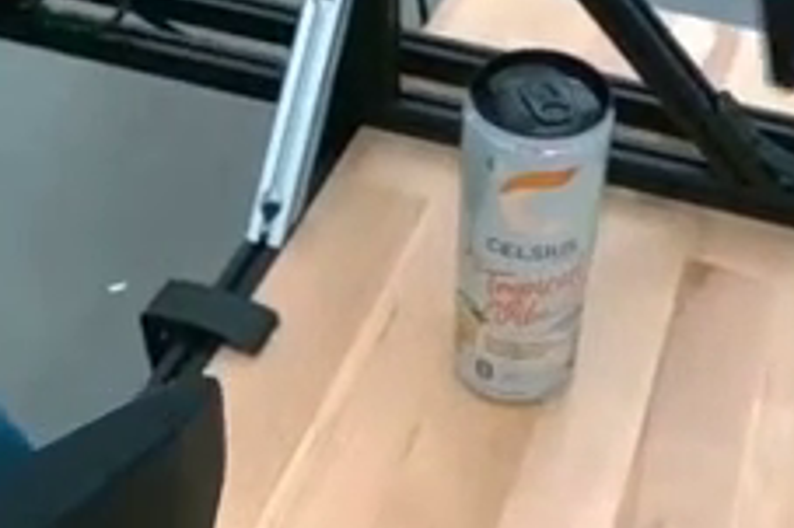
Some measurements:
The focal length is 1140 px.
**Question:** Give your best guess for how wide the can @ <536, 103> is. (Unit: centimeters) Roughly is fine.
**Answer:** roughly 5 cm

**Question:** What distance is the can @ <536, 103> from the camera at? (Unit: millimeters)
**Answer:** roughly 426 mm

